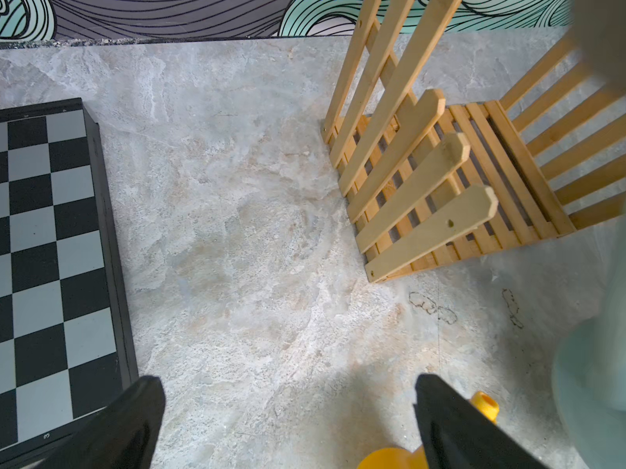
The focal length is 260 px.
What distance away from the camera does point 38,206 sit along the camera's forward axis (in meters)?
0.23

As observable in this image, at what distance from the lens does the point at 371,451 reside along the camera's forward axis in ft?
0.82

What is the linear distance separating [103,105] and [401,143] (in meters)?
0.37

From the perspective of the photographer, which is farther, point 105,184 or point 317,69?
point 317,69

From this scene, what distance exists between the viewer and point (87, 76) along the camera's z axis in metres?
0.33

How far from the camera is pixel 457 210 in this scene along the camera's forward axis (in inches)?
7.08

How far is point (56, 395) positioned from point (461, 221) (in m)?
0.32

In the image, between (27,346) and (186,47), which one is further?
(186,47)

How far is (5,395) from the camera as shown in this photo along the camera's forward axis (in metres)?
0.17

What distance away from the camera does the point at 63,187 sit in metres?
0.24

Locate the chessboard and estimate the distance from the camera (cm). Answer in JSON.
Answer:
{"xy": [10, 243], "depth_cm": 20.9}

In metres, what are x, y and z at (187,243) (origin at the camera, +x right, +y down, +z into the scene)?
(-0.140, 0.010, 0.280)

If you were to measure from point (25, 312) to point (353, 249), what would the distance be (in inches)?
12.38

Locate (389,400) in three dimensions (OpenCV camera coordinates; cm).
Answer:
(7.5, 15.5, 26.9)

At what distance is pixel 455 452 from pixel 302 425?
0.675 ft

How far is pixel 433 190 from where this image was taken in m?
0.20

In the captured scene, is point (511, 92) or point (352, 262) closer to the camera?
point (352, 262)

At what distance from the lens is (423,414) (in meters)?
0.09
